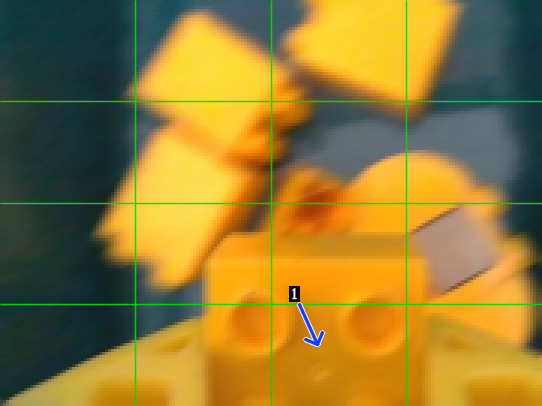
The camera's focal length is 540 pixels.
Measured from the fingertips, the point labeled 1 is 0.029 metres away.
